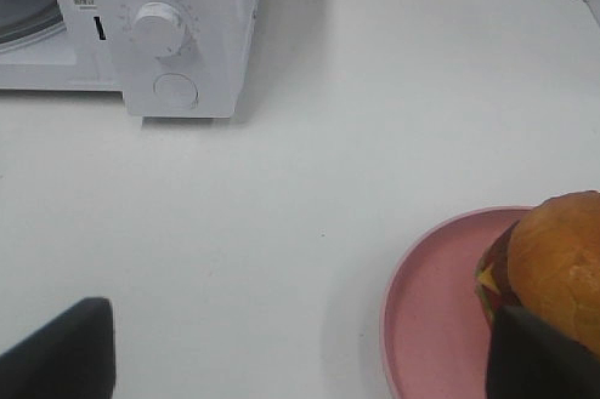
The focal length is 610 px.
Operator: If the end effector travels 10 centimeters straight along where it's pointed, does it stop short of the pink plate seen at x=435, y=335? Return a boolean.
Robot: True
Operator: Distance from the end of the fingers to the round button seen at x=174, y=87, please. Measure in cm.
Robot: 41.4 centimeters.
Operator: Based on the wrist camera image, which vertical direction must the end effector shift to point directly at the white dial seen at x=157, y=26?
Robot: Up.
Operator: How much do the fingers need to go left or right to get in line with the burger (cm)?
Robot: Right 14.2 centimeters.
